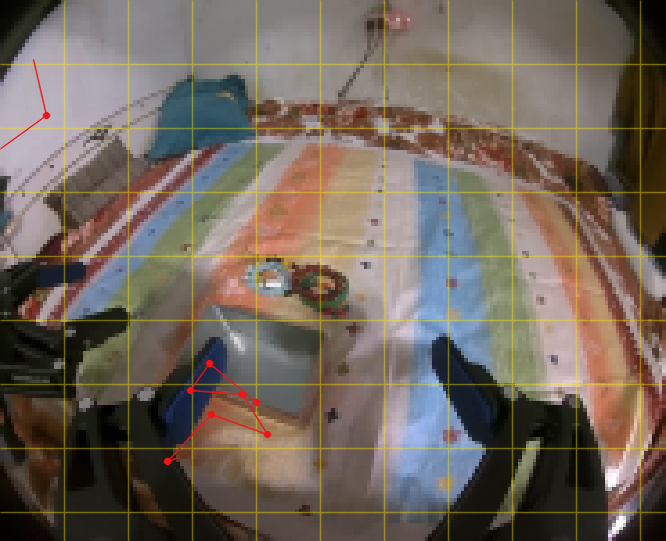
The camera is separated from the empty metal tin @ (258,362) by 281 mm.
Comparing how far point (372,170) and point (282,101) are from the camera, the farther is point (282,101).
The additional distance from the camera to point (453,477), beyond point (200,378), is 102 mm.
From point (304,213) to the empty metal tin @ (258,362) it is 297 mm.
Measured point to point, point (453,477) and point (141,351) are 418 mm apart.
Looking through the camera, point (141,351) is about 272 mm away.
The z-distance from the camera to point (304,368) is 278 mm.
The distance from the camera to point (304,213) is 479 mm.
